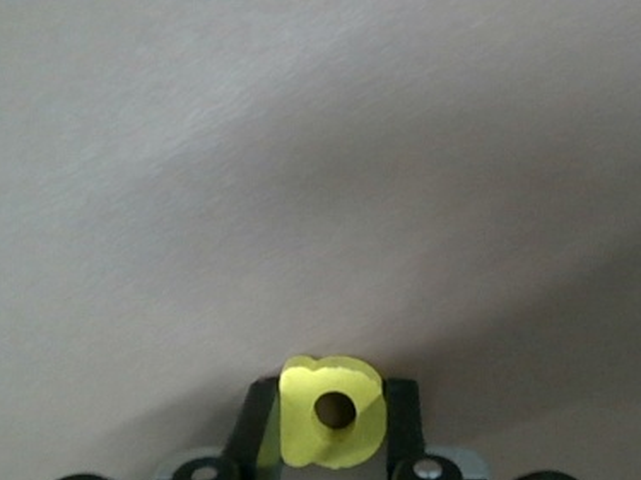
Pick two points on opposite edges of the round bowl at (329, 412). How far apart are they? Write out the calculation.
Physical size ≈ 2.6 cm
Edge pixels: (333, 356), (333, 468)
Apparent size = 468 − 356 = 112 px
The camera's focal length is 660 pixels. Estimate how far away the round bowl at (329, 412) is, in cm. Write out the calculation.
Depth = focal length × physical size ÷ apparent size = 660 × 2.6 ÷ 112 = 15.3 cm
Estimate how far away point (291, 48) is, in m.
0.153
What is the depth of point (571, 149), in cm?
15.3
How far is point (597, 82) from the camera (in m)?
0.152
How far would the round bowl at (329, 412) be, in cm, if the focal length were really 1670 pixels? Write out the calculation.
Depth = focal length × physical size ÷ apparent size = 1670 × 2.6 ÷ 112 = 38.8 cm
